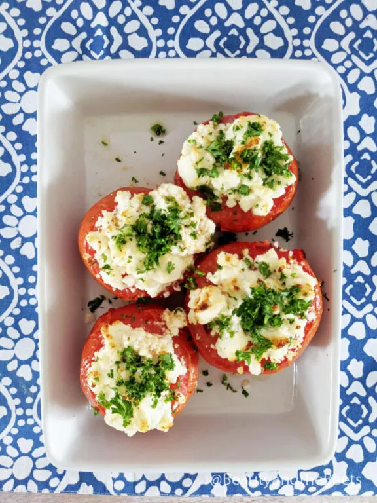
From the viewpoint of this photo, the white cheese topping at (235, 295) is forty-four centimetres away.
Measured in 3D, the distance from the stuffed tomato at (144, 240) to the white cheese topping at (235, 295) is six centimetres.
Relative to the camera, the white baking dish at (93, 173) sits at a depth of fifty centimetres.
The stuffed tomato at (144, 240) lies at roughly forty-four centimetres from the camera.
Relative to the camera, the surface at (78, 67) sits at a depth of forty-five centimetres.
